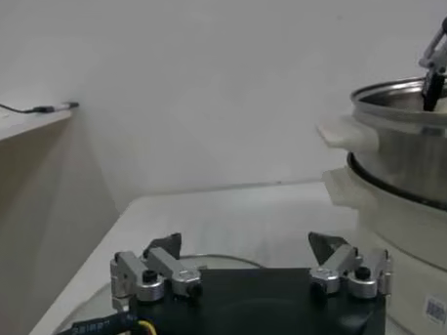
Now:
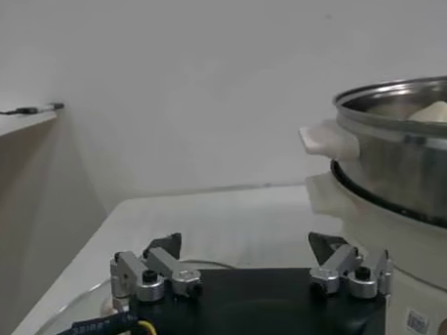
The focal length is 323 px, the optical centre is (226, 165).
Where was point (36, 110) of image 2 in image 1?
[52, 109]
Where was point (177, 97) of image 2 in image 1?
[189, 96]
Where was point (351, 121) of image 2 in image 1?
[369, 115]
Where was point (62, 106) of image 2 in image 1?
[77, 105]
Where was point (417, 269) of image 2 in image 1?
[435, 257]
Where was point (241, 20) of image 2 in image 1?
[253, 20]
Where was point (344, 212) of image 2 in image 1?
[363, 203]
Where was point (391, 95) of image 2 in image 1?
[404, 91]
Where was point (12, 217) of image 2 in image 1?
[26, 215]
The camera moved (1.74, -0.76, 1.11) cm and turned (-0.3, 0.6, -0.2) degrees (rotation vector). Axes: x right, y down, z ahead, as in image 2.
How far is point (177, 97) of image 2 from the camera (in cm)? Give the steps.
In image 1: (189, 96)
Lens distortion: small
Without the rotation = (189, 96) rotated by (0.3, -0.6, 0.2) degrees = (186, 94)
Parallax in x = 186 - 177 = 9 px, too small to triangulate
Estimated depth ≈ 66.9 cm
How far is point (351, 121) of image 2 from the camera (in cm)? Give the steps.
In image 1: (369, 115)
Lens distortion: small
Without the rotation = (369, 115) rotated by (0.3, -0.6, 0.2) degrees = (365, 114)
Parallax in x = 365 - 351 = 14 px
Pixels from centre = 365 - 226 = 139 px
Depth = (focal length × move right - pixels from centre × move ahead) / parallax = (323 × 1.74 - 139 × 1.11) / 14 = (562.02 - 154.29) / 14 = 407.73 / 14 = 29.1 cm
